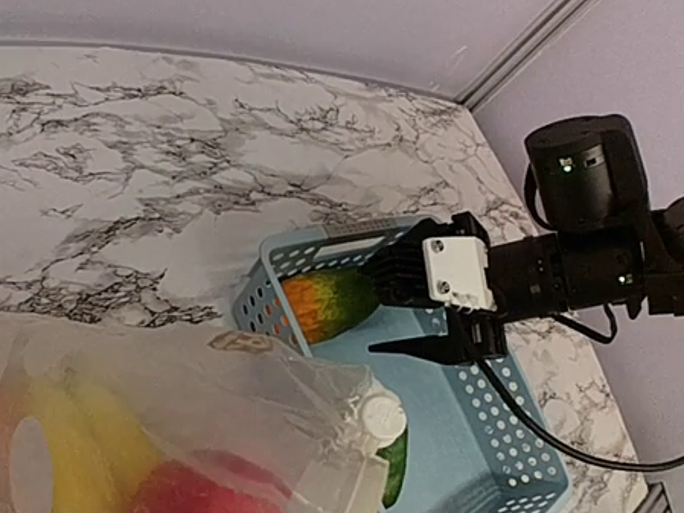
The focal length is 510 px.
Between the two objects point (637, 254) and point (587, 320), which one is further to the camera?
point (587, 320)

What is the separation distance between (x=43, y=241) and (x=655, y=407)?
2.669 ft

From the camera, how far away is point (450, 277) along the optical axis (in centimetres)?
29.3

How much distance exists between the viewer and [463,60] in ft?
2.606

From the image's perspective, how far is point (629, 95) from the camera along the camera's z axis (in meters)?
0.678

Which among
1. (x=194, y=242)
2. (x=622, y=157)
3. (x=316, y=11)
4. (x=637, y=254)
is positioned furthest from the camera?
(x=316, y=11)

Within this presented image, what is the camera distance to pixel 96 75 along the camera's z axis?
1.505 ft

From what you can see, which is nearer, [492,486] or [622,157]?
[622,157]

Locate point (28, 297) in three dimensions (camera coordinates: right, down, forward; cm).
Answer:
(-22.5, 2.7, 32.2)

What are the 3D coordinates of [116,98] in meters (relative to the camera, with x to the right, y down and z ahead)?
(-0.219, -0.159, 0.457)

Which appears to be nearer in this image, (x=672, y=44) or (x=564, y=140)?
(x=564, y=140)

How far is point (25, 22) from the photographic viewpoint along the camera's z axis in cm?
43.0

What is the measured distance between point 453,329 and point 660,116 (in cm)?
56.5

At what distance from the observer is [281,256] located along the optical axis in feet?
1.230

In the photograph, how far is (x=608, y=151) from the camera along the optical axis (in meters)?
0.268

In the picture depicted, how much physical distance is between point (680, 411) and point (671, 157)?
0.375 metres

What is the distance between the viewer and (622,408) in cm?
70.3

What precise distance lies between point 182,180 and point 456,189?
1.282 feet

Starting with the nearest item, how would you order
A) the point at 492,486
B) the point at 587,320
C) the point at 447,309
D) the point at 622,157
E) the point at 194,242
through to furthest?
the point at 622,157 → the point at 447,309 → the point at 194,242 → the point at 492,486 → the point at 587,320

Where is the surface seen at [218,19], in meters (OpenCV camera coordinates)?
(-0.142, -0.282, 0.552)

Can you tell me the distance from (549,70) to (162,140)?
0.641m

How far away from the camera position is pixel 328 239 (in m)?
0.394

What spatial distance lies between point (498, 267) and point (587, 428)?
410 millimetres
